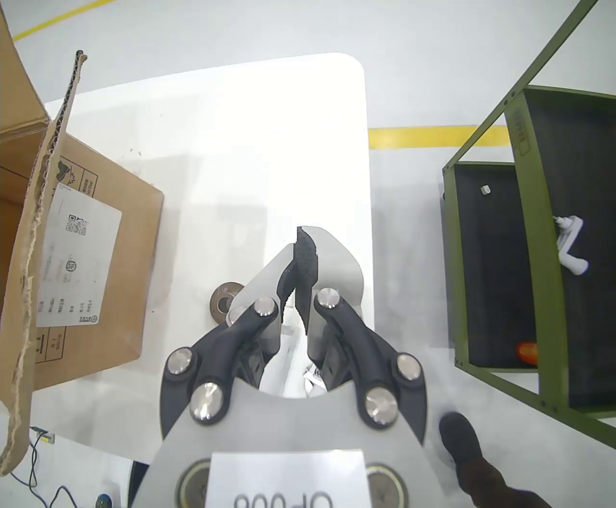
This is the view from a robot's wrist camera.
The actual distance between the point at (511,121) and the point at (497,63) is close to 90.6 centimetres.
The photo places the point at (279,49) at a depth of 116.4 centimetres.
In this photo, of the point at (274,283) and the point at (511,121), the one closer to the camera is the point at (274,283).
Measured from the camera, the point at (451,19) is 107.0 centimetres away.
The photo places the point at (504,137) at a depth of 90.4 centimetres.
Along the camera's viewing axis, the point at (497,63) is 98.1 centimetres out.
